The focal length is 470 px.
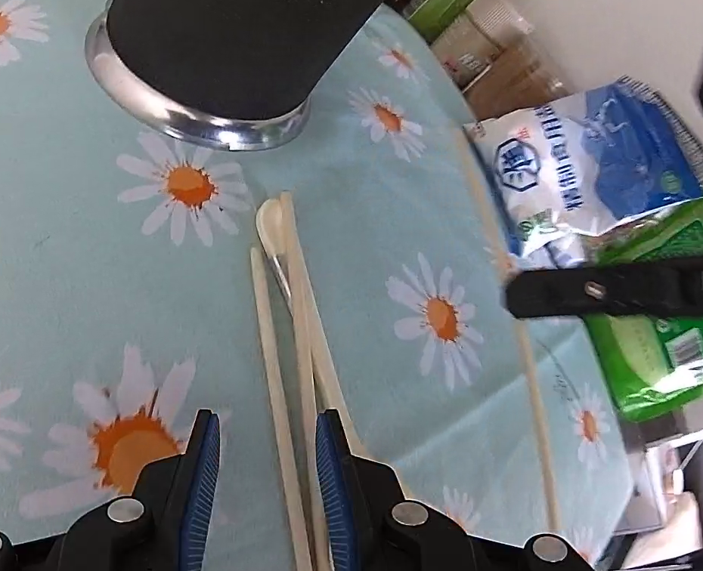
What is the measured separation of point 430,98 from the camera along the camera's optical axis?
33.3cm

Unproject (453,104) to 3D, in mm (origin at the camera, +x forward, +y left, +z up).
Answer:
(350, -86, 144)

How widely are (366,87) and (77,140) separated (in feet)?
0.628

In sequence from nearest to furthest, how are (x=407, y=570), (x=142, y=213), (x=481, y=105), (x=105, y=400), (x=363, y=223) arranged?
(x=407, y=570), (x=105, y=400), (x=142, y=213), (x=363, y=223), (x=481, y=105)

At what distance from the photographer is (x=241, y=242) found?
17.2 centimetres

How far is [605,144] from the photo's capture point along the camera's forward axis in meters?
0.299

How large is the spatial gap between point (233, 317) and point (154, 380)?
3.7cm

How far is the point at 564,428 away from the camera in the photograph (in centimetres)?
26.0

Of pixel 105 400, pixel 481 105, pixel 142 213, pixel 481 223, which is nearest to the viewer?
pixel 105 400

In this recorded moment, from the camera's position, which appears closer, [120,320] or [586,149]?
[120,320]

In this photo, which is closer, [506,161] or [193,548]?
[193,548]

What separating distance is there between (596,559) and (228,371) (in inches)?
10.62

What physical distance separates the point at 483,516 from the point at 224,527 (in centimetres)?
12.4

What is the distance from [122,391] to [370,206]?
0.148 metres

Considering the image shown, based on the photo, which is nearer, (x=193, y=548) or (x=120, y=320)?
(x=193, y=548)

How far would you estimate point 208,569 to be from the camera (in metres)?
0.114

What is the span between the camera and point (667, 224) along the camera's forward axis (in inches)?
11.29

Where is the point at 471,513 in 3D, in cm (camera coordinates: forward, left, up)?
(18.5, -5.7, -9.9)

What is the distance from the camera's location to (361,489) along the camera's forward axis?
0.086 m

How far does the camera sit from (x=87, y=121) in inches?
6.01

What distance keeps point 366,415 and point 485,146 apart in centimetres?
23.3

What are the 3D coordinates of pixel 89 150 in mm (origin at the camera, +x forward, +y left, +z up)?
(149, 95, 52)

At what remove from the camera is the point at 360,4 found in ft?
0.508
